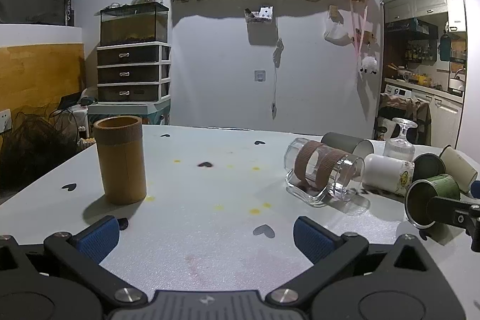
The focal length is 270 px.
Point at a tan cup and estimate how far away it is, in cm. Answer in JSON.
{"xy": [117, 135], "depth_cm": 33.8}
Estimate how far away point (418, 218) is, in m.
0.302
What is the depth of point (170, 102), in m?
1.385
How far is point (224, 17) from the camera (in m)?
1.176
